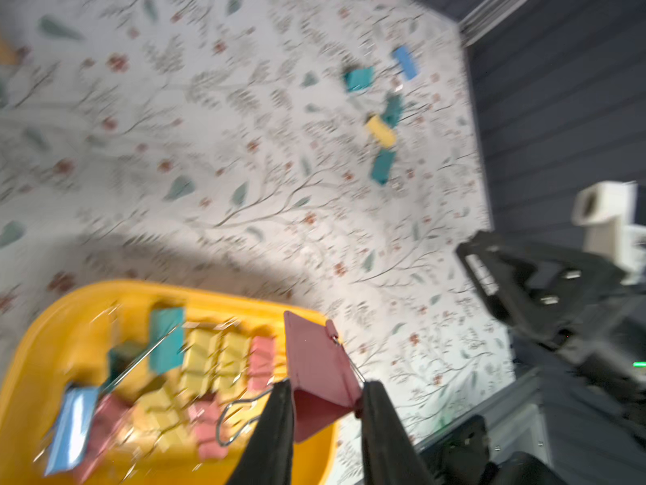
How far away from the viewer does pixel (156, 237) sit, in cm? Approximately 26.9 centimeters.
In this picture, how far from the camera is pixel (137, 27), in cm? Approximately 28.3 centimeters.
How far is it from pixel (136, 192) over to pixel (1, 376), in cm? Approximately 16.4 centimeters.
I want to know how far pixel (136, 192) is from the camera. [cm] Approximately 26.5 centimeters.
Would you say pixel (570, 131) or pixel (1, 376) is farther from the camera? Pixel (570, 131).
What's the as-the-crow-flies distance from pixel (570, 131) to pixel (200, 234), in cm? Approximately 65.1 centimeters.
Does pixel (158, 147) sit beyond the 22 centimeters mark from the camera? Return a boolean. True
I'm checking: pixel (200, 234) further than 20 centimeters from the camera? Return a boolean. True
